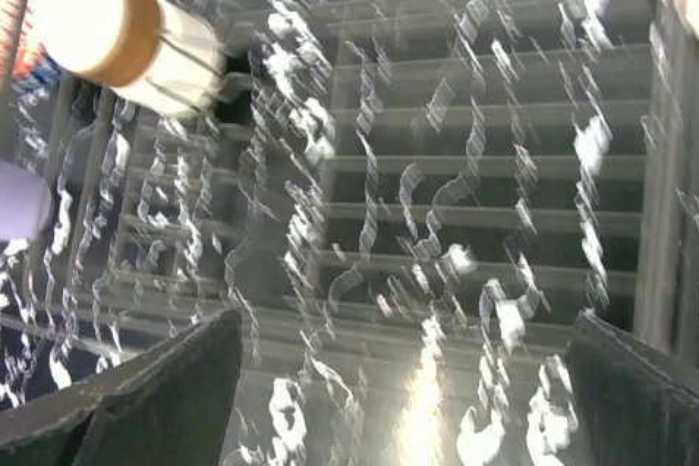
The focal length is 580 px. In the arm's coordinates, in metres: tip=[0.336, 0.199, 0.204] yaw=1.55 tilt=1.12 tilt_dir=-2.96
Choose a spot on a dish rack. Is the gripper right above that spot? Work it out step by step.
Dish rack: pixel (141, 268)
Where the gripper would land: (537, 350)
Error right in the image ≈ -0.298 m
Error up in the image ≈ 0.069 m
Image right, in the arm's axes = (cos(yaw), sin(yaw)) = (cos(1.55), sin(1.55)) = (0.021, 1.000)
Image up, in the arm's axes = (-sin(yaw), cos(yaw)) = (-1.000, 0.021)
Move = error right × image right + error up × image up = -0.298 × (0.021, 1.000) + 0.069 × (-1.000, 0.021) = (-0.075, -0.297) m
New position = tip + move = (0.336, 0.199) + (-0.075, -0.297) = (0.261, -0.098) m
Length of the move = √((-0.075)² + (-0.297)²) = 0.306 m
Lined up (within 0.02 m)? 0.306 ≥ 0.02, so no
